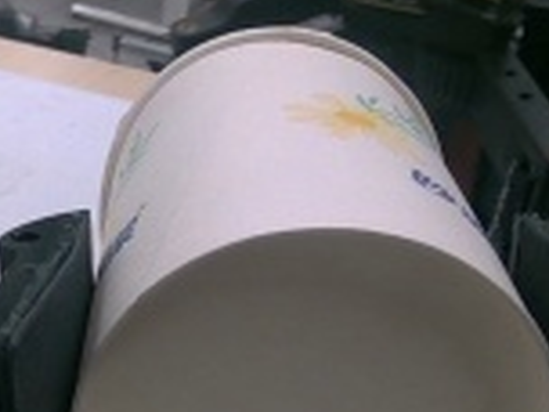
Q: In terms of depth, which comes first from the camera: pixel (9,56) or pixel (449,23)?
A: pixel (449,23)
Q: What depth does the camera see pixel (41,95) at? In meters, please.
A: about 0.483m
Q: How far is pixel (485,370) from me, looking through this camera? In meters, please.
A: about 0.077m
